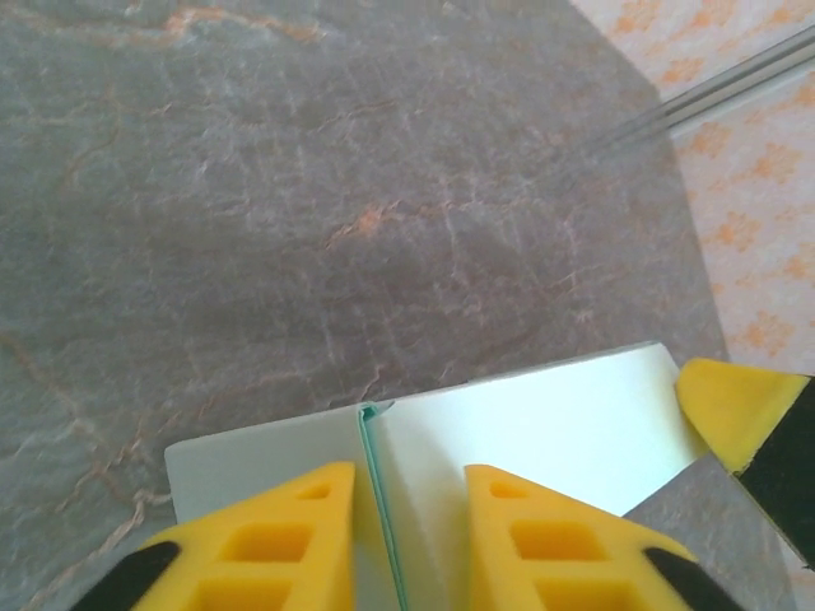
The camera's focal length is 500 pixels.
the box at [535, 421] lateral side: right
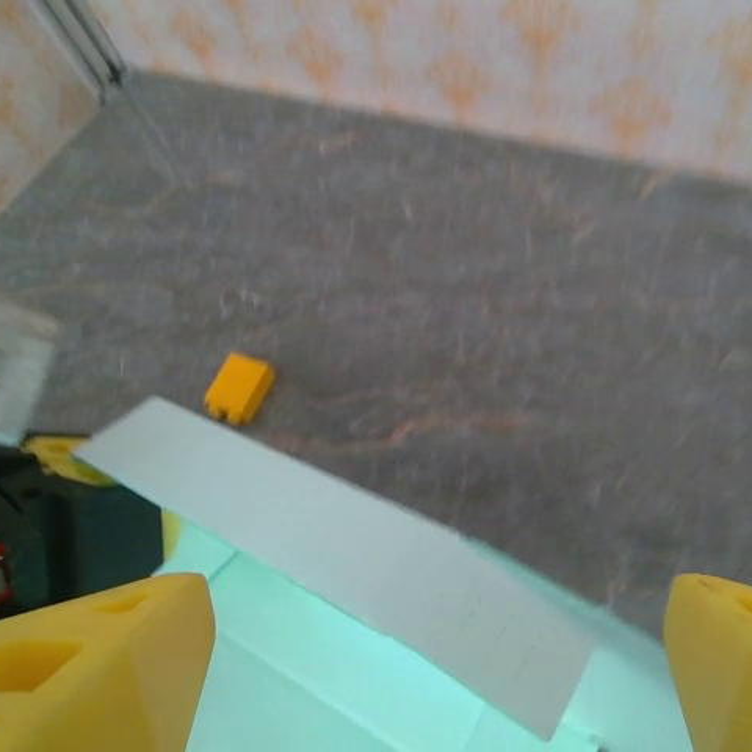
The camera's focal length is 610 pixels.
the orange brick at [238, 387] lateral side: left
